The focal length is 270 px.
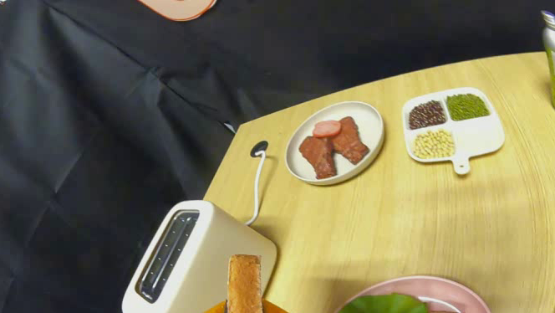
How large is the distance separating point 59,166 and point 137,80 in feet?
1.58

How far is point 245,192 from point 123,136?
24.77 inches

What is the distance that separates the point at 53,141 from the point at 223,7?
2.478ft

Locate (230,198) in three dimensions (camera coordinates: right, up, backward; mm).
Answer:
(-112, -114, -637)

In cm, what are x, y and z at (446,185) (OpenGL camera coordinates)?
(23.8, -3.6, -33.0)

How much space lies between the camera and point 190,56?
3.053 ft

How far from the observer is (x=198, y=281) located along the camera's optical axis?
282 mm

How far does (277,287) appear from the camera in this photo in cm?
37.5

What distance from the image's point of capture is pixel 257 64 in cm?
85.9

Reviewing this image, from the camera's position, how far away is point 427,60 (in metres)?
0.57

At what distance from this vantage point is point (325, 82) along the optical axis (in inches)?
32.12

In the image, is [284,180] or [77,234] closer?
[284,180]

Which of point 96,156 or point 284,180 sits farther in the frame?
point 96,156

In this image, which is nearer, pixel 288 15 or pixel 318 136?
pixel 318 136

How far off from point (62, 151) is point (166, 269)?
2.583 ft

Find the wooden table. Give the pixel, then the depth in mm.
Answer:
(455, 213), 295 mm

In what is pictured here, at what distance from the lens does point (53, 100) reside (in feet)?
2.41

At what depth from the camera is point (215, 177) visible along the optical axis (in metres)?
0.76

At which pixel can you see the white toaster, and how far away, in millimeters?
(188, 268), 277 millimeters
